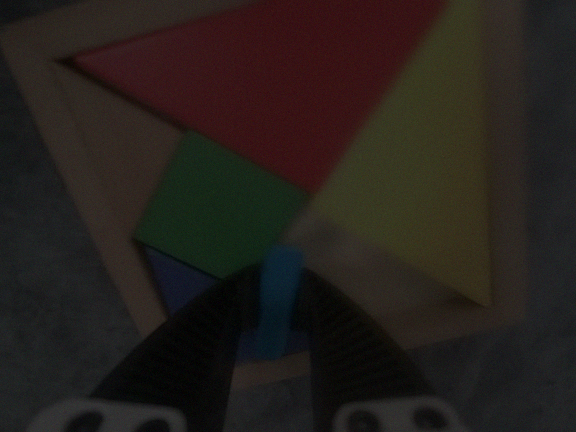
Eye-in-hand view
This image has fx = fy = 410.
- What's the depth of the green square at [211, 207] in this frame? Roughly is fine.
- 12 centimeters.
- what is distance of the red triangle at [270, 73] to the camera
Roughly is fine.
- 11 centimeters.
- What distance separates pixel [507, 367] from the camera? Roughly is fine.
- 16 centimeters.
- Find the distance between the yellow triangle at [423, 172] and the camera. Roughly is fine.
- 12 centimeters.
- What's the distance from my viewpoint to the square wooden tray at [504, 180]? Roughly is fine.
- 12 centimeters.
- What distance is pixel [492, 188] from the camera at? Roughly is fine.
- 13 centimeters.
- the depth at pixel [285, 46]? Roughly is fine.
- 10 centimeters.
